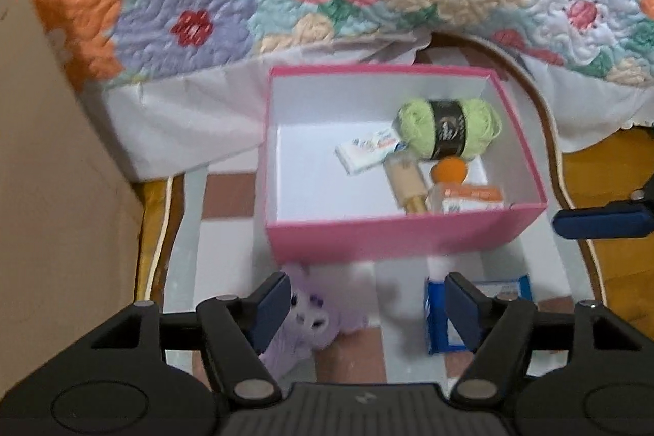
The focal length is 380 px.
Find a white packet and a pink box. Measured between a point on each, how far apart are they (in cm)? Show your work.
White packet: at (367, 150), depth ≈ 46.8 cm
Pink box: at (400, 236), depth ≈ 36.2 cm
Gap in the image plane ≈ 9.9 cm
Depth gap = 46.8 - 36.2 = 10.6 cm
Straight-line distance = √(gap in the image plane² + depth gap²) = √(9.9² + 10.6²) = 14.5 cm
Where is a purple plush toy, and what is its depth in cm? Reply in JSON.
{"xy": [303, 325], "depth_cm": 33.7}
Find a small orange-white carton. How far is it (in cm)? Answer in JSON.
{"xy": [468, 199], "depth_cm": 43.4}
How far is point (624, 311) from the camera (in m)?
0.413
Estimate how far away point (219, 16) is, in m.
0.362
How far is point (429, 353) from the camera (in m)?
0.362
